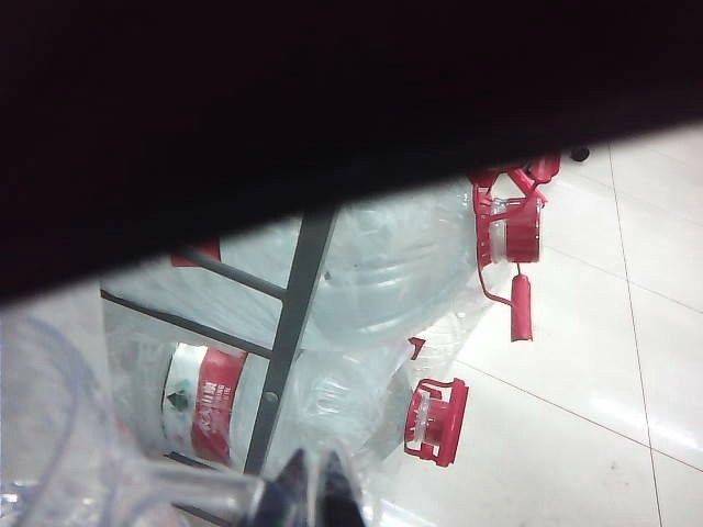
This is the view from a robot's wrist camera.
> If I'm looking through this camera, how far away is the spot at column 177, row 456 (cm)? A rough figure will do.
63 cm, roughly.
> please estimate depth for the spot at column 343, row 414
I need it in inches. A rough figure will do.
Approximately 22 in.
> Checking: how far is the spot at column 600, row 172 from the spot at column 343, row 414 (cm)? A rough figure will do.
About 148 cm apart.
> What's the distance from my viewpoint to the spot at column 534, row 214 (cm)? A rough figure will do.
It's about 42 cm away.
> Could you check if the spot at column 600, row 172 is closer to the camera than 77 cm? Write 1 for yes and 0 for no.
0
